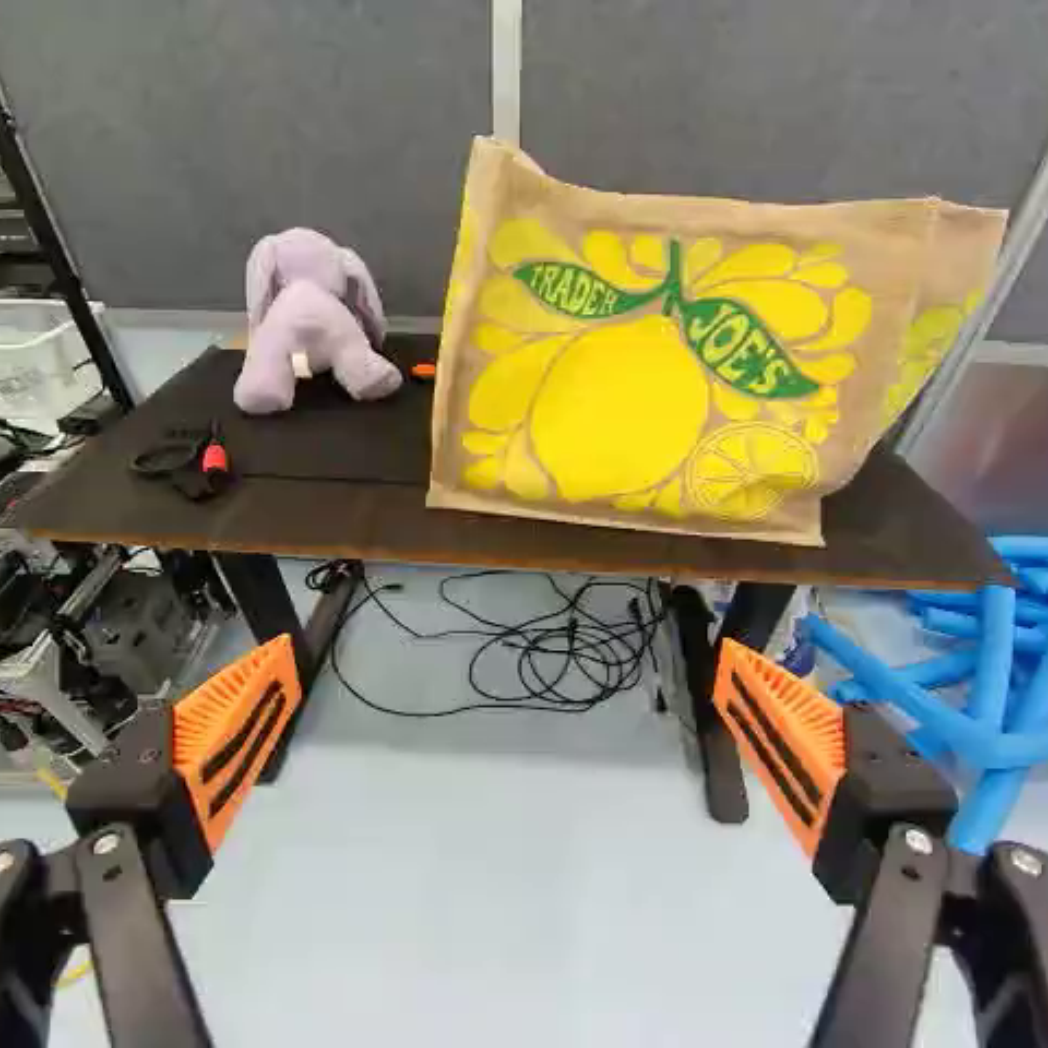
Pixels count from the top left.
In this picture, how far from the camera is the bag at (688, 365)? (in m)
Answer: 0.510 m
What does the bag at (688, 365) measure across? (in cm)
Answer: 30.9 cm
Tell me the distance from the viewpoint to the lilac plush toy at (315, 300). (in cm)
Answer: 77.2 cm
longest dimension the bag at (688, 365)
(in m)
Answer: 0.446 m
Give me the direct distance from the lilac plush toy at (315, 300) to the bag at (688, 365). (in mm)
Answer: 566 mm
